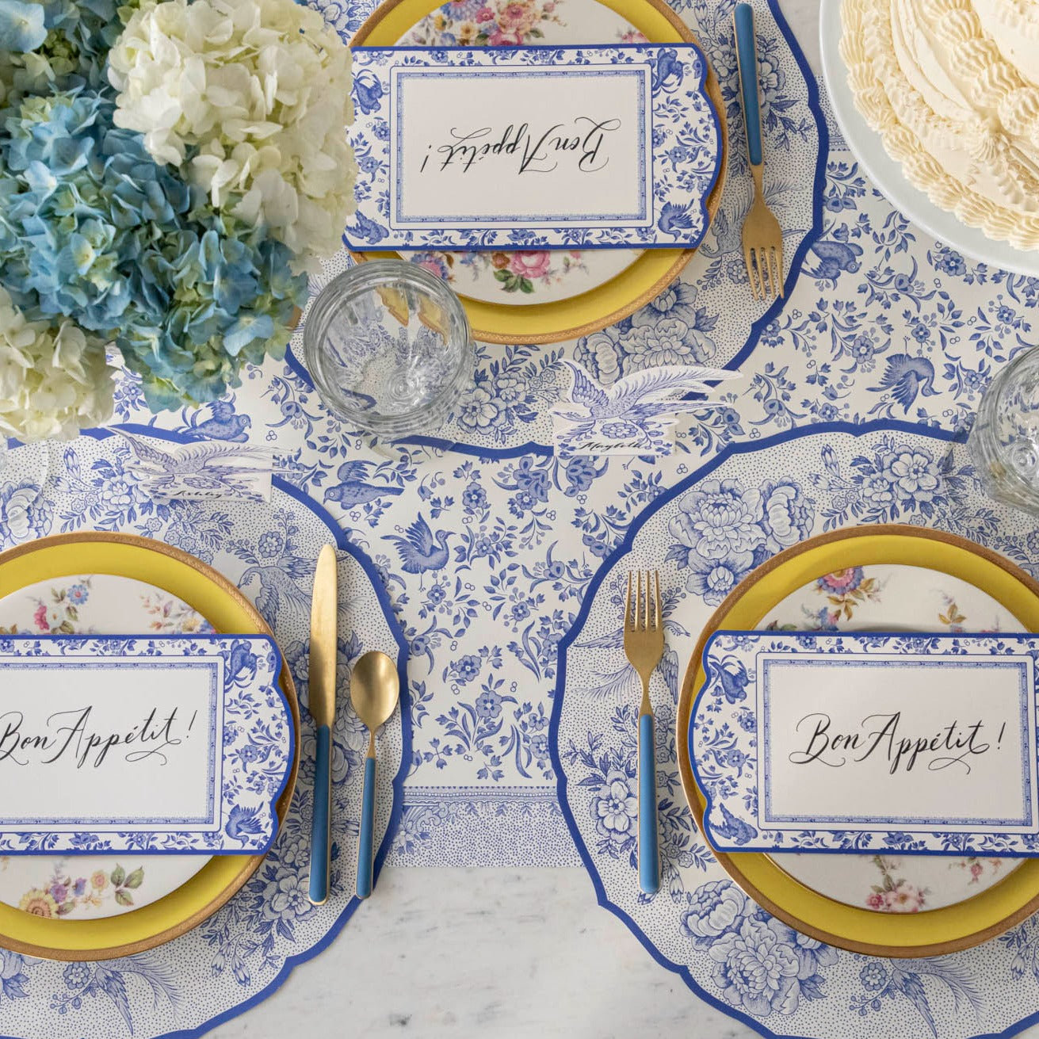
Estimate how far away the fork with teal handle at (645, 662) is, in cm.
87.0
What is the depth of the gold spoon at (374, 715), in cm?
87.4
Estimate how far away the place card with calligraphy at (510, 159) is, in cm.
87.2
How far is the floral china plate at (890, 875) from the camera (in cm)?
82.4
